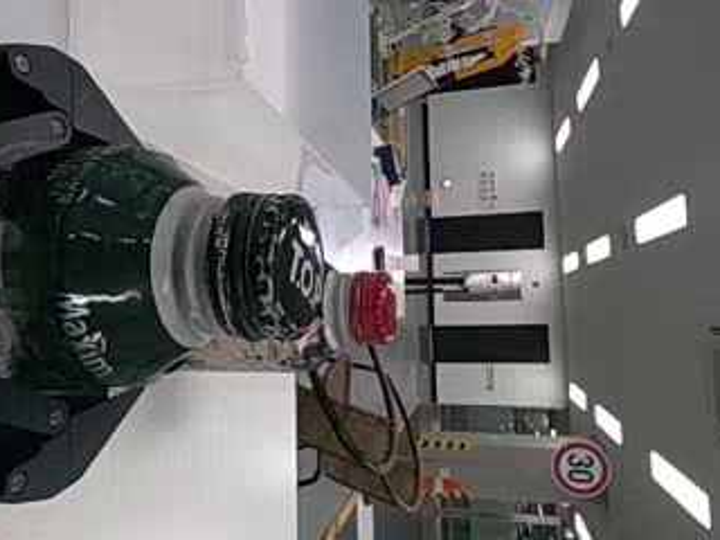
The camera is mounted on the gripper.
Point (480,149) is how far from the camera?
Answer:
Approximately 10.102 m.
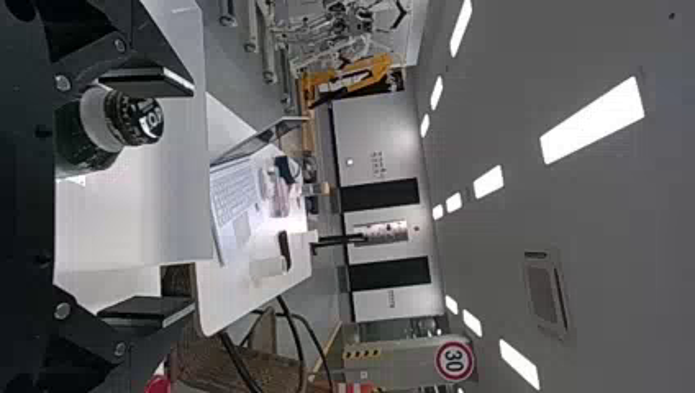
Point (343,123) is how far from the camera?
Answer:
Approximately 10.081 m.
